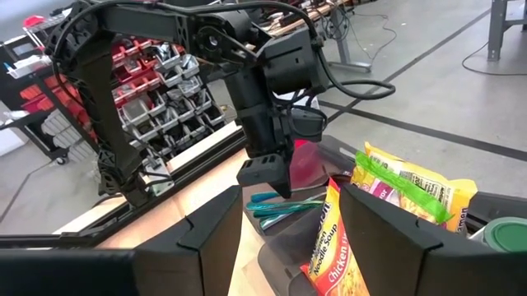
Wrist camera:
Question: If this photo were printed on thin paper and viewed from the front, which side would the snack packet at x=454, y=192 be on, right or left?
Answer: right

Question: To keep a napkin apart from the snack packet at x=454, y=192, which side of the photo, right or left, should it be placed on?
Answer: left

Question: To close up the packing gap between the gripper and the green-lidded jar at x=506, y=229, which direction should the green-lidded jar at x=506, y=229 be pushed, as seen from the camera, left or right?
Answer: left

Question: Of two statements, 'the green-lidded jar at x=506, y=229 is left of the centre' and 'the green-lidded jar at x=506, y=229 is right of the centre', which is true, the first or the second?
Answer: the second

